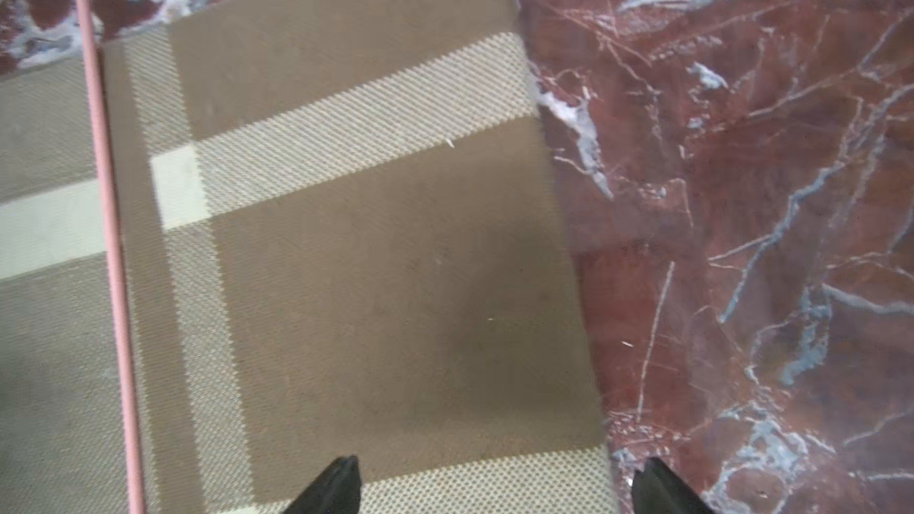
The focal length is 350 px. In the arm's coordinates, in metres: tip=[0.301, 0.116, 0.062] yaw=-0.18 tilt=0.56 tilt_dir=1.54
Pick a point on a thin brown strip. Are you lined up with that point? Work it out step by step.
Thin brown strip: at (347, 24)
Spot straight below the gripper: (507, 422)
Gap right in the picture ~ -0.069 m
Gap up in the picture ~ 0.156 m
Picture right, in the arm's axes = (cos(yaw), sin(yaw)) = (cos(-0.18), sin(-0.18)) = (0.984, -0.179)
Picture up, in the arm's axes = (-sin(yaw), cos(yaw)) = (0.179, 0.984)
Move = gap right * picture right + gap up * picture up = -0.069 * (0.984, -0.179) + 0.156 * (0.179, 0.984) = (-0.040, 0.166) m
Target = tip + move = (0.301, 0.116) + (-0.040, 0.166) = (0.261, 0.282) m
Distance to move = sqrt((-0.040)**2 + 0.166**2) = 0.171 m
Lined up (within 0.02 m)? 0.171 >= 0.02, so no
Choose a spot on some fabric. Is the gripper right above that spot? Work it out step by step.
Fabric: at (354, 308)
Spot straight below the gripper: (507, 422)
Gap right in the picture ~ -0.064 m
Gap up in the picture ~ 0.041 m
Picture right, in the arm's axes = (cos(yaw), sin(yaw)) = (cos(-0.18), sin(-0.18)) = (0.984, -0.179)
Picture up, in the arm's axes = (-sin(yaw), cos(yaw)) = (0.179, 0.984)
Move = gap right * picture right + gap up * picture up = -0.064 * (0.984, -0.179) + 0.041 * (0.179, 0.984) = (-0.056, 0.052) m
Target = tip + move = (0.301, 0.116) + (-0.056, 0.052) = (0.245, 0.168) m
Distance to move = sqrt((-0.056)**2 + 0.052**2) = 0.076 m
Lined up (within 0.02 m)? 0.076 >= 0.02, so no
